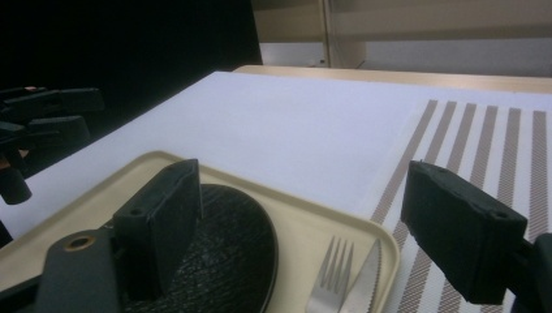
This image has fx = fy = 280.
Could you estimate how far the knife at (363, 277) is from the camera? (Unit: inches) 8.5
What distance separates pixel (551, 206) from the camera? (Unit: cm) 23.8
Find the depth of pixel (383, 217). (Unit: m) 0.264
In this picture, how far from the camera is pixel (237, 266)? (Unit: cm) 23.1
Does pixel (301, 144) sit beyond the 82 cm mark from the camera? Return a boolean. False
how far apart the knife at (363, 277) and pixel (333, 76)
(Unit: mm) 431
